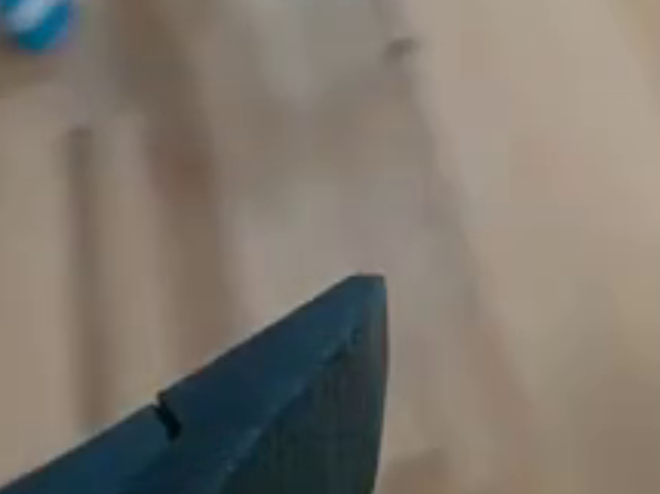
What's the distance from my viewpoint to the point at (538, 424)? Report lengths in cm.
33.6 centimeters
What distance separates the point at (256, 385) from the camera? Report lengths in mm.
82 millimeters
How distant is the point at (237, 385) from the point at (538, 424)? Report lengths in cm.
27.0 centimeters
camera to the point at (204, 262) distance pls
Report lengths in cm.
56.4 centimeters
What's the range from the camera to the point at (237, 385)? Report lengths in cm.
8.2 centimeters
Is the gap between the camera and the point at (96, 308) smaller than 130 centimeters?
yes
